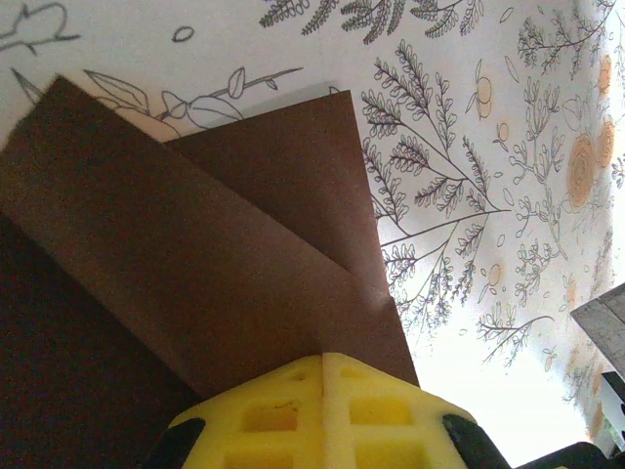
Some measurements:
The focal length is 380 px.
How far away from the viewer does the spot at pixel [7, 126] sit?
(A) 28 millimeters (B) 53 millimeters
B

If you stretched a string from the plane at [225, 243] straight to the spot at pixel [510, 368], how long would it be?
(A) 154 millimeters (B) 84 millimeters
A

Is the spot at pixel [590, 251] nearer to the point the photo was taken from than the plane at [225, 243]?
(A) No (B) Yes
A

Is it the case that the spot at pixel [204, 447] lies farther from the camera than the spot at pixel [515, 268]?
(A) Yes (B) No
B

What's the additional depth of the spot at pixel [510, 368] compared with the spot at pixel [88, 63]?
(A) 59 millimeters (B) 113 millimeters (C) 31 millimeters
B

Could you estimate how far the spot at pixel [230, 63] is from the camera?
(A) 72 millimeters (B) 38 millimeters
A

